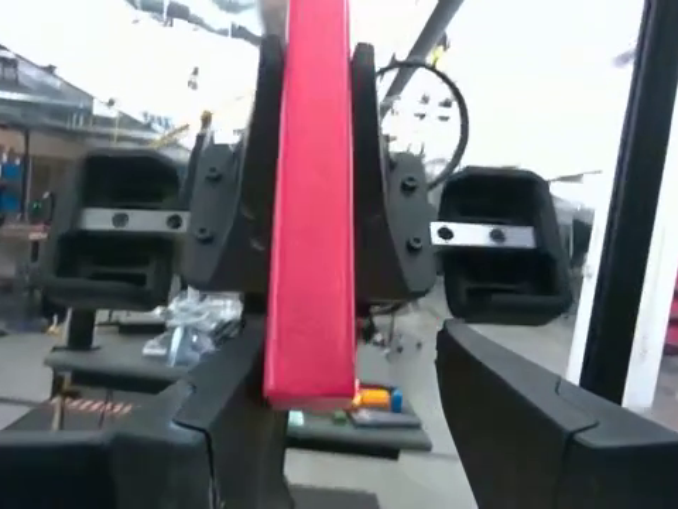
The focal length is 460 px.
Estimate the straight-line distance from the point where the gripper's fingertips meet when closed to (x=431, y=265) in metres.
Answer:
0.055

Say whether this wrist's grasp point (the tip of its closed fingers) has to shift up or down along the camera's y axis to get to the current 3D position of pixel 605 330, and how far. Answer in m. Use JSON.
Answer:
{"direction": "down", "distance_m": 0.061}

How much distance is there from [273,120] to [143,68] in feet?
15.626

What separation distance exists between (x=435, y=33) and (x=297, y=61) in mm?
3981

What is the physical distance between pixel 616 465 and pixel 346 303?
0.046 meters

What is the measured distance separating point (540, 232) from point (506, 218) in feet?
0.066

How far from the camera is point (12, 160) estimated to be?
413.7 centimetres

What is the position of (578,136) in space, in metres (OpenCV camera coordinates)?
(2.034, -1.003, 3.985)

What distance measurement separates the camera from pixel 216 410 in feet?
0.206

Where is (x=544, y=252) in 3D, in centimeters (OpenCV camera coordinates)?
(7.7, -0.1, 17.4)

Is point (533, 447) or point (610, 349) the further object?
point (610, 349)

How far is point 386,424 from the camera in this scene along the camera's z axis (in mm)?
975

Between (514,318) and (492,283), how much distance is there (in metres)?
0.017

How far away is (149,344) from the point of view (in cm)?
96.7

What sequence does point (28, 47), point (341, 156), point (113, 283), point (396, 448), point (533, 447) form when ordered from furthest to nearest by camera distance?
1. point (28, 47)
2. point (396, 448)
3. point (113, 283)
4. point (341, 156)
5. point (533, 447)

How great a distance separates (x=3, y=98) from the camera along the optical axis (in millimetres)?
4201

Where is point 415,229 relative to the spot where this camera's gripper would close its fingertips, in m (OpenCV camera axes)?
(0.021, -0.028, 0.047)

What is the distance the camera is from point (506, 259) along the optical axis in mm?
181

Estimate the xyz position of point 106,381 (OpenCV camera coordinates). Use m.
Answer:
(-0.466, 0.254, 0.887)

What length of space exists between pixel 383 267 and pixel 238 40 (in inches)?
179.08

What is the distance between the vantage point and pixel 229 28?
13.384 ft

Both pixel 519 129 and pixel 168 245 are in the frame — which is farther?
pixel 519 129

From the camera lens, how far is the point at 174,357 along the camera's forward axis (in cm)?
92.6

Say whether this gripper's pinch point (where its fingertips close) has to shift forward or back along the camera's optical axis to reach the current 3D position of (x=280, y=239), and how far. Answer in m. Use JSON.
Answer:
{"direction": "back", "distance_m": 0.023}

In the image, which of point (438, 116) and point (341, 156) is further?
point (438, 116)

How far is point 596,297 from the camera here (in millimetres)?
511

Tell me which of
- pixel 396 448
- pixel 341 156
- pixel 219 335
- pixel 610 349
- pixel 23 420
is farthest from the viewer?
pixel 23 420
